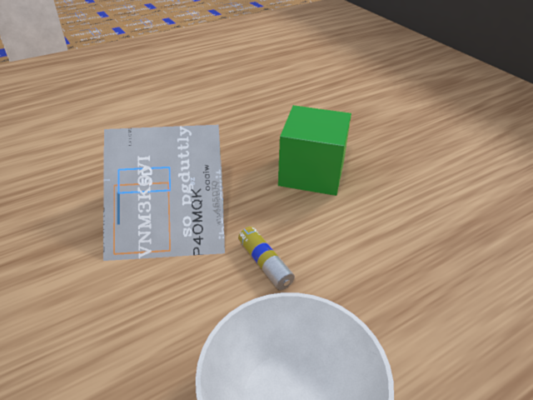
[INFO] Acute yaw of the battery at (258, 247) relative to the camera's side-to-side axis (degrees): 58 degrees
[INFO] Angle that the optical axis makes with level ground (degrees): 41 degrees
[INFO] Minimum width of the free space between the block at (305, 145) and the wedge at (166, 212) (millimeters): 59 mm
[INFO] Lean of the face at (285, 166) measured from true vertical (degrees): 0 degrees
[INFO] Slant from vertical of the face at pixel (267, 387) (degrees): 90 degrees
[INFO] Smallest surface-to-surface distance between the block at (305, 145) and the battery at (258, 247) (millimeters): 80 mm
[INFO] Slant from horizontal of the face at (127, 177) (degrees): 37 degrees
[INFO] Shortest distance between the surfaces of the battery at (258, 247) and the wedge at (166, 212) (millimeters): 13 mm
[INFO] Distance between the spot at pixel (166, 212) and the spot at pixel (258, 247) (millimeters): 93 mm
